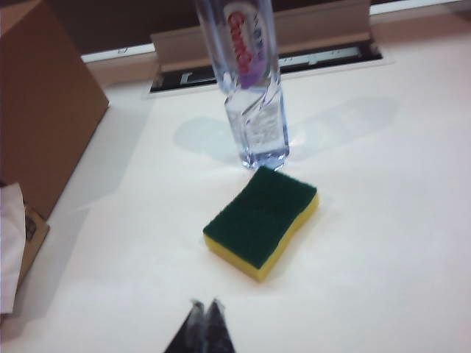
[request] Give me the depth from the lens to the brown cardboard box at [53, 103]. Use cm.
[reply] 43.2cm
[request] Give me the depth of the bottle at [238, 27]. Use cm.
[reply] 26.5cm
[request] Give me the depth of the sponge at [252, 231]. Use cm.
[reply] 31.5cm
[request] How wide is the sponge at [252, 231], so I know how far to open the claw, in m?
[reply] 0.067m
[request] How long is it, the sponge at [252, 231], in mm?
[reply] 105mm
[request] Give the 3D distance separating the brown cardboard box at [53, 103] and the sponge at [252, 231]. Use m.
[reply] 0.313m
